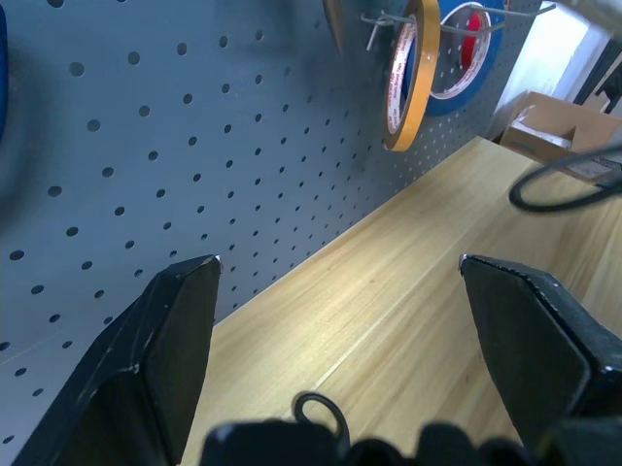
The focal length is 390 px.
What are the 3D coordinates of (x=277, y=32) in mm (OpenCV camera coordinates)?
(-18, -117, 220)

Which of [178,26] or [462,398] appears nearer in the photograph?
[178,26]

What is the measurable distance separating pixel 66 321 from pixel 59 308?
0.040ft

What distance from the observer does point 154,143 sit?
197 millimetres

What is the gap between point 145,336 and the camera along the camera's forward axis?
6.6 centimetres

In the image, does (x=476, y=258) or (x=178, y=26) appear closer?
(x=476, y=258)

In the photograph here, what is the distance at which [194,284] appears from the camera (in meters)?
0.086

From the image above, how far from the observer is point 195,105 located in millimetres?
205

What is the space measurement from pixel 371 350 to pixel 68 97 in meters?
0.282

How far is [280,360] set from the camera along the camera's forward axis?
1.045 ft

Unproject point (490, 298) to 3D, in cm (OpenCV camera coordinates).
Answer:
(4.3, 1.5, 9.2)

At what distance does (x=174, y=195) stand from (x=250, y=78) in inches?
3.21

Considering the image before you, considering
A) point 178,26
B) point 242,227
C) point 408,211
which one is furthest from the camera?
point 408,211

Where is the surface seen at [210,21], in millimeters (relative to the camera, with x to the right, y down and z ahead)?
(-48, -104, 186)

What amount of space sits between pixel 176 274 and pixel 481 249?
1.379ft

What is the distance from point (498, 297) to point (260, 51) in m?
0.190

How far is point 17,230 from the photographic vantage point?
0.169 metres

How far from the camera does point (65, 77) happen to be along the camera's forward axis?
0.497ft

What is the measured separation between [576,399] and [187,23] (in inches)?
7.81

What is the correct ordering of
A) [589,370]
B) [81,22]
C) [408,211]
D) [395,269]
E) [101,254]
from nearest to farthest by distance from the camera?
[589,370], [81,22], [101,254], [395,269], [408,211]

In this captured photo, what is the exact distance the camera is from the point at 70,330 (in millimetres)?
220

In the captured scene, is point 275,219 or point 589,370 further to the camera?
point 275,219

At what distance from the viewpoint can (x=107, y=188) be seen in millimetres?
190
